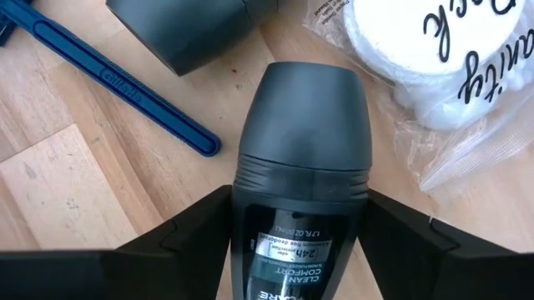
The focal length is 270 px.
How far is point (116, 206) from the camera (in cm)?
12.1
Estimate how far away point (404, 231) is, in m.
0.07
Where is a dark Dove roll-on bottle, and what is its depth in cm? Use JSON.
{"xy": [299, 192], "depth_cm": 8.0}
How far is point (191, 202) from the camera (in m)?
0.12
